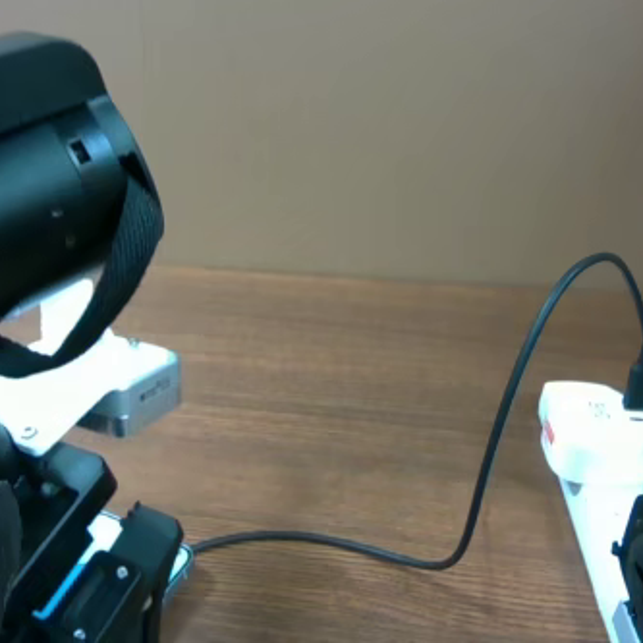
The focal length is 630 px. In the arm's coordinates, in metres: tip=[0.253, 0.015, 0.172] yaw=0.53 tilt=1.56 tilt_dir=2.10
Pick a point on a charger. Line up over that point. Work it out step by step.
Charger: at (615, 439)
Going straight down, the gripper lands: below the picture
Offset right in the picture ≈ 0.157 m
Offset up in the picture ≈ 0.192 m
Picture right, in the arm's axes = (cos(yaw), sin(yaw)) = (cos(0.53), sin(0.53)) = (0.863, 0.506)
Picture up, in the arm's axes = (-sin(yaw), cos(yaw)) = (-0.506, 0.863)
Move = offset right * picture right + offset up * picture up = 0.157 * (0.863, 0.506) + 0.192 * (-0.506, 0.863) = (0.038, 0.245) m
Target = tip + move = (0.253, 0.015) + (0.038, 0.245) = (0.291, 0.260) m
Distance to move = sqrt(0.038^2 + 0.245^2) = 0.248 m
Lined up already (within 0.02 m)? 0.248 >= 0.02, so no
